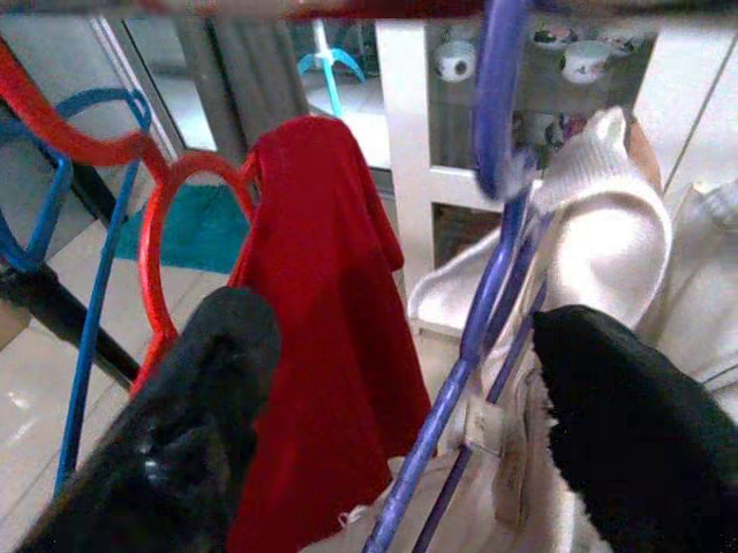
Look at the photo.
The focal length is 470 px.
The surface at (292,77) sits 97.5cm from the camera.
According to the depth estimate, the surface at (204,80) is 99.5cm from the camera.
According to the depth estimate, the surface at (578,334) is 8.6cm from the camera.
